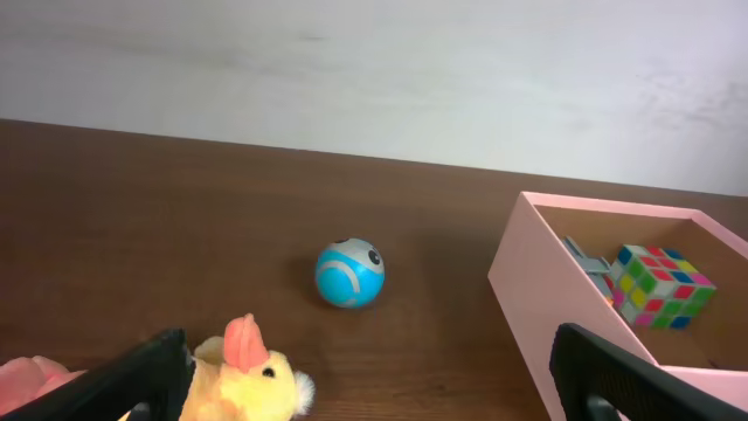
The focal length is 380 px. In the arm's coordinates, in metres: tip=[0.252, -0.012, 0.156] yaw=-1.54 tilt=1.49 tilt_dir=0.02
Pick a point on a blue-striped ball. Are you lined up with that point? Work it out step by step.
Blue-striped ball: at (348, 275)
Going straight down, the gripper lands: below the image
Error right in the image: about -0.003 m
Error up in the image: about 0.166 m
Image right, in the arm's axes = (cos(yaw), sin(yaw)) = (cos(-1.54), sin(-1.54)) = (0.031, -1.000)
Image up, in the arm's axes = (-sin(yaw), cos(yaw)) = (1.000, 0.031)
Move = error right * image right + error up * image up = -0.003 * (0.031, -1.000) + 0.166 * (1.000, 0.031) = (0.166, 0.008) m
Goal = tip + move = (0.252, -0.012) + (0.166, 0.008) = (0.418, -0.004) m
Length of the move = sqrt(0.166^2 + 0.008^2) = 0.166 m
Lined up (within 0.02 m)? 0.166 >= 0.02, so no
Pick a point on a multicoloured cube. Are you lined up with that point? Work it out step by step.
Multicoloured cube: at (663, 291)
Going straight down, the gripper lands: below the image
Error right in the image: about 0.278 m
Error up in the image: about 0.189 m
Image right, in the arm's axes = (cos(yaw), sin(yaw)) = (cos(-1.54), sin(-1.54)) = (0.031, -1.000)
Image up, in the arm's axes = (-sin(yaw), cos(yaw)) = (1.000, 0.031)
Move = error right * image right + error up * image up = 0.278 * (0.031, -1.000) + 0.189 * (1.000, 0.031) = (0.198, -0.272) m
Goal = tip + move = (0.252, -0.012) + (0.198, -0.272) = (0.450, -0.284) m
Length of the move = sqrt(0.198^2 + (-0.272)^2) = 0.336 m
Lined up (within 0.02 m)? 0.336 >= 0.02, so no
